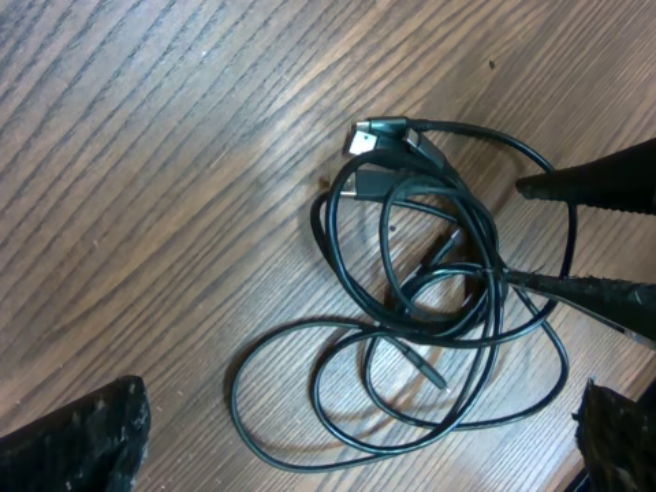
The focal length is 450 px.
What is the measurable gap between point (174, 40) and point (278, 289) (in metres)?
0.128

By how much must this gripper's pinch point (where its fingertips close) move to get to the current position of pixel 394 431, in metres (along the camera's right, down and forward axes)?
(0.035, 0.087, 0.191)

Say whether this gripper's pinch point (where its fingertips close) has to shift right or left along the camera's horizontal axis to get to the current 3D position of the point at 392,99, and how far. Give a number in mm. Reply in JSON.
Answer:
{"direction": "right", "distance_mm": 27}

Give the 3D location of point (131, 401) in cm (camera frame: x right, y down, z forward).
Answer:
(-3.9, 3.1, 9.3)

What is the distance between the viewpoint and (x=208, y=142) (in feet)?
0.716

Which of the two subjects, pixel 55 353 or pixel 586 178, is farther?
pixel 55 353

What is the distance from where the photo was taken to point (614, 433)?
3.06 inches

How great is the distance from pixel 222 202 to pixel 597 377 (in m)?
0.309

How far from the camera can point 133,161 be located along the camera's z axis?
0.695ft

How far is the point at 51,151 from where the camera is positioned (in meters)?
0.203

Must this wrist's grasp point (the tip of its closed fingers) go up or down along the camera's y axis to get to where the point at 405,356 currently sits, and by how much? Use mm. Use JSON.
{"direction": "down", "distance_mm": 35}

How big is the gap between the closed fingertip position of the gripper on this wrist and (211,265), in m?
0.154

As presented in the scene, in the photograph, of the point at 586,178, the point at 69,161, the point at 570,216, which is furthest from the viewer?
the point at 570,216

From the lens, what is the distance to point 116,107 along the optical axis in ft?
0.673

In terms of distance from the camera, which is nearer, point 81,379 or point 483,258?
point 81,379

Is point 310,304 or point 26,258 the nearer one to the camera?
point 26,258

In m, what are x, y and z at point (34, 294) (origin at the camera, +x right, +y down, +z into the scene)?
(-0.132, 0.022, 0.214)

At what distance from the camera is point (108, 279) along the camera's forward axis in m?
0.220

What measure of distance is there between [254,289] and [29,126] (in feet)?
0.398

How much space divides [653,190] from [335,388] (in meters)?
0.196

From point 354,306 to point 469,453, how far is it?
150 mm

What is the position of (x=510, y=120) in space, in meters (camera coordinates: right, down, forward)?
(0.110, -0.075, 0.258)

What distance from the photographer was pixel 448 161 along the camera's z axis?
25.3cm

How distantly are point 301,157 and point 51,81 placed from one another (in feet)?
0.363

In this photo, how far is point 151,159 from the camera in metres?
0.214

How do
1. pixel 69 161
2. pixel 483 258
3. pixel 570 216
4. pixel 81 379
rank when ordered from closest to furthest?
pixel 69 161 → pixel 81 379 → pixel 483 258 → pixel 570 216

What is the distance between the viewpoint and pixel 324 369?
0.262 meters
